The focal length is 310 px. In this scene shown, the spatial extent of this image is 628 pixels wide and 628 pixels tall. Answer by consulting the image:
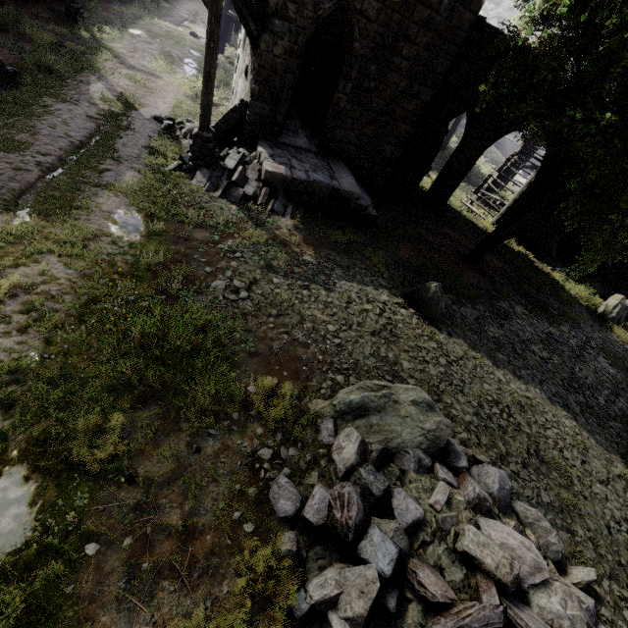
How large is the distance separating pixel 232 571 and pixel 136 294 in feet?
14.6

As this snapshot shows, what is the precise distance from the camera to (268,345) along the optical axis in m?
5.91

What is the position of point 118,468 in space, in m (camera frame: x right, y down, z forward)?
(-2.32, 1.84, 3.73)

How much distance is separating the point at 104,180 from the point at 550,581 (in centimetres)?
1116

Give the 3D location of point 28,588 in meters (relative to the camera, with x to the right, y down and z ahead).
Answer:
(-2.56, 2.46, 2.82)

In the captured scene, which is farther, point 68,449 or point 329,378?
point 329,378

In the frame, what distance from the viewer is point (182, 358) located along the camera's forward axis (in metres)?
5.10

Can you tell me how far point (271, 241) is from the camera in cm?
855

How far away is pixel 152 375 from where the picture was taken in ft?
14.0

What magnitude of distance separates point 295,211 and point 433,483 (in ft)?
27.6

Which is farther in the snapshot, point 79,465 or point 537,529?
point 537,529

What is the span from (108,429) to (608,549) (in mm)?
8472

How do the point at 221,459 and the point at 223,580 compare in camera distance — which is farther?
the point at 221,459

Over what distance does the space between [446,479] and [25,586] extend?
16.0ft

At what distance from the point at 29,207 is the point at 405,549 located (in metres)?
8.68

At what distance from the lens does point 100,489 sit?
11.7 ft

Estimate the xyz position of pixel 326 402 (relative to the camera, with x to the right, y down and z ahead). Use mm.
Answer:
(204, 1474, 5211)

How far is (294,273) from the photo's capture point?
25.9 ft

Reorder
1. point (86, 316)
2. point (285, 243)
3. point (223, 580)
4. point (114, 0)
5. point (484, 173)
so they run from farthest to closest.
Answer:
point (484, 173), point (114, 0), point (285, 243), point (86, 316), point (223, 580)

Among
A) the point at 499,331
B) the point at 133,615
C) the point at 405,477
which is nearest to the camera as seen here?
the point at 133,615

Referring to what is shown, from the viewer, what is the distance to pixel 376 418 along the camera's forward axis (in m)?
5.04

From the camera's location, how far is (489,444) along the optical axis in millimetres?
6219

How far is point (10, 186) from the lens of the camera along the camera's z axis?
6426 mm
